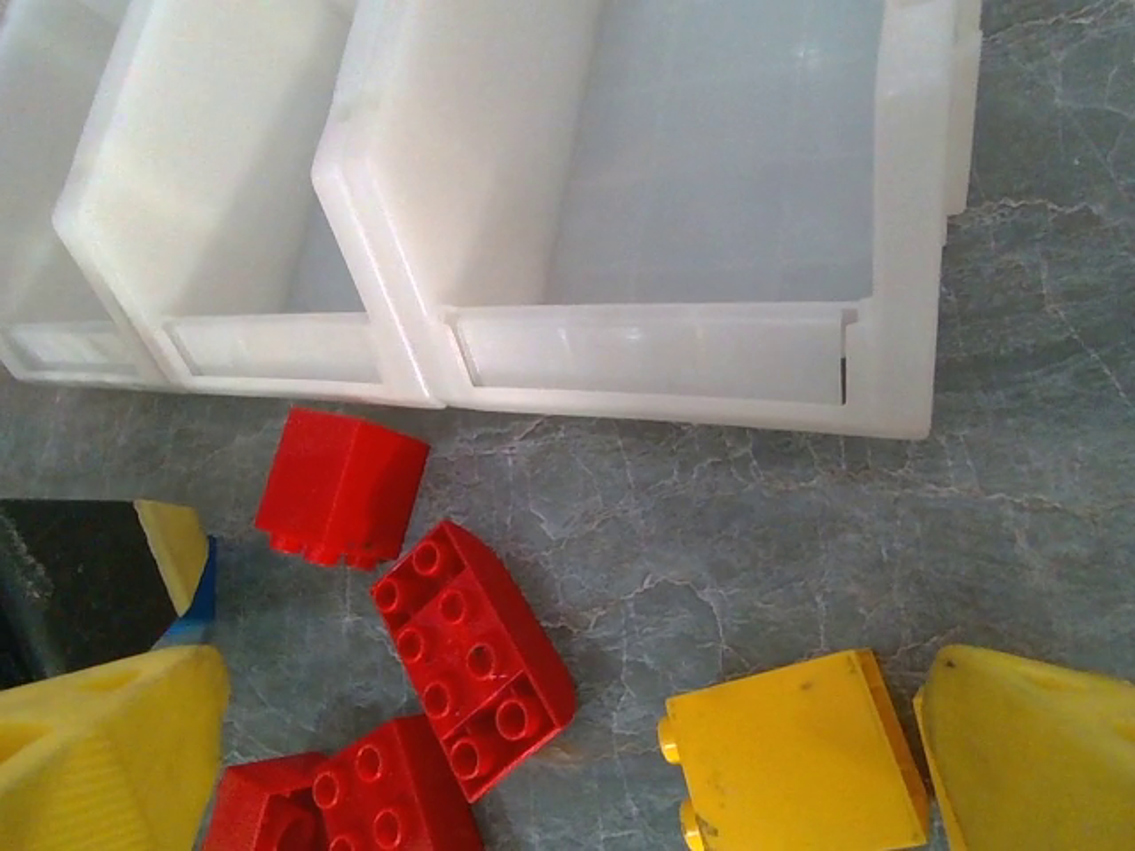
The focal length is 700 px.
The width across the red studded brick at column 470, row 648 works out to 36 millimetres.
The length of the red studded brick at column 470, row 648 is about 59 millimetres.
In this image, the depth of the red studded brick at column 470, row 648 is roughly 172 millimetres.
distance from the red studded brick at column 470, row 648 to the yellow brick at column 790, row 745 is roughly 80 millimetres
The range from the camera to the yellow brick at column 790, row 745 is 126 millimetres.
